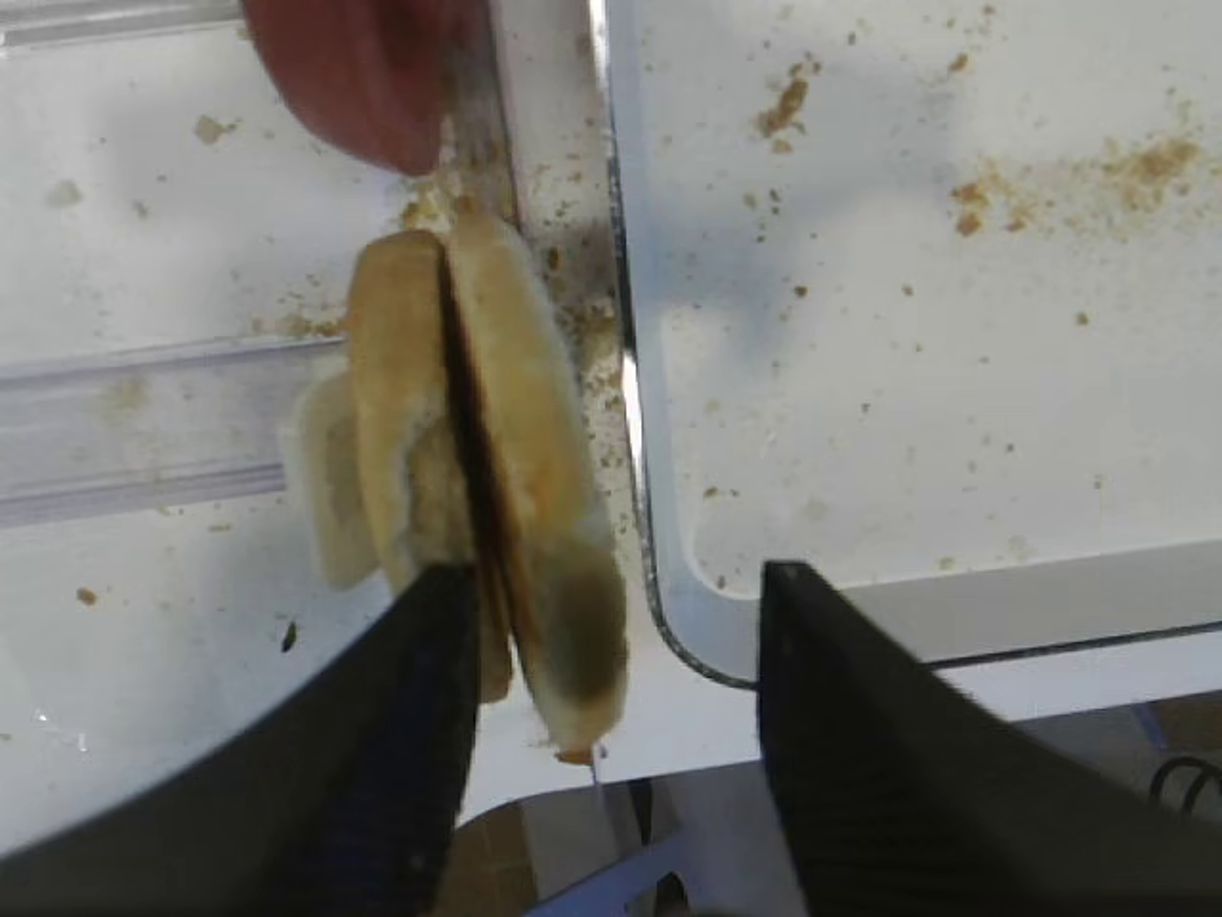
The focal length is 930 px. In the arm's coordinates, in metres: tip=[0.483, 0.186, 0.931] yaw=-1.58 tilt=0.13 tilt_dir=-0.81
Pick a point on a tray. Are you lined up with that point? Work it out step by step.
Tray: pixel (640, 497)
Spot straight below the gripper: (616, 607)
Error right in the picture: about 0.014 m
Error up in the picture: about -0.016 m, after correcting for the viewing angle (in raw pixels, the point is above the landing spot)
Picture right, in the arm's axes = (cos(yaw), sin(yaw)) = (cos(-1.58), sin(-1.58)) = (-0.009, -1.000)
Picture up, in the arm's axes = (-sin(yaw), cos(yaw)) = (1.000, -0.009)
Move = error right * picture right + error up * picture up = 0.014 * (-0.009, -1.000) + (-0.016) * (1.000, -0.009) = (-0.016, -0.014) m
New position = tip + move = (0.483, 0.186) + (-0.016, -0.014) = (0.467, 0.172) m
Length of the move = sqrt((-0.016)^2 + (-0.014)^2) = 0.021 m
Lined up (within 0.02 m)? 0.021 >= 0.02, so no
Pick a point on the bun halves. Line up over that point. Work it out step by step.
Bun halves: pixel (533, 449)
Spot straight below the gripper: (616, 607)
Error right in the picture: about -0.010 m
Error up in the picture: about 0.022 m
Picture right, in the arm's axes = (cos(yaw), sin(yaw)) = (cos(-1.58), sin(-1.58)) = (-0.009, -1.000)
Picture up, in the arm's axes = (-sin(yaw), cos(yaw)) = (1.000, -0.009)
Move = error right * picture right + error up * picture up = -0.010 * (-0.009, -1.000) + 0.022 * (1.000, -0.009) = (0.022, 0.010) m
New position = tip + move = (0.483, 0.186) + (0.022, 0.010) = (0.505, 0.196) m
Length of the move = sqrt(0.022^2 + 0.010^2) = 0.024 m
Lined up before the move (within 0.02 m)? 0.024 >= 0.02, so no
